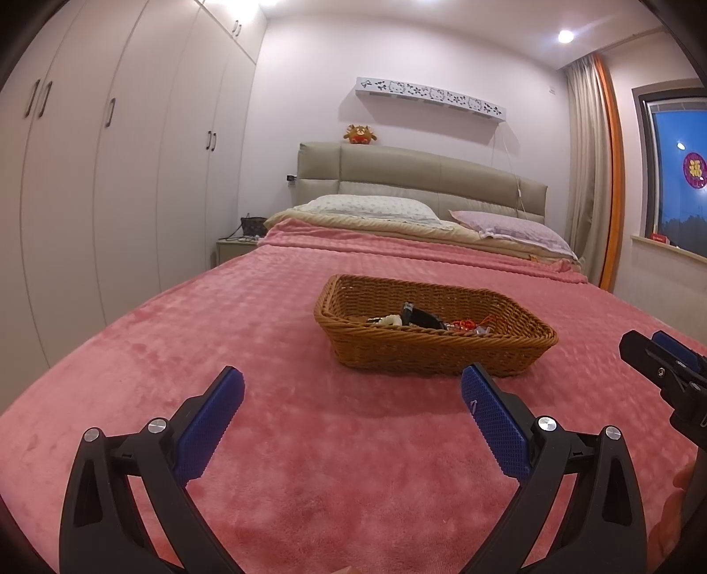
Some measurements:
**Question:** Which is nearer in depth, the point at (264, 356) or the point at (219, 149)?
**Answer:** The point at (264, 356).

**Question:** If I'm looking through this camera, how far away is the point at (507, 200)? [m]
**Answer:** ~1.69 m.

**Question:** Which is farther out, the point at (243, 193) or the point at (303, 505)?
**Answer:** The point at (243, 193).

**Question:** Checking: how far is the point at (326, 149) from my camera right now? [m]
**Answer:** ~1.64 m.

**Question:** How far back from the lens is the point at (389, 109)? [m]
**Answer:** ~1.70 m.

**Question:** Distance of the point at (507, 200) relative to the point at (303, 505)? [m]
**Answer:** ~2.11 m.

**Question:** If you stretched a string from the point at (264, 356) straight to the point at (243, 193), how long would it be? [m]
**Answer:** ~1.97 m.

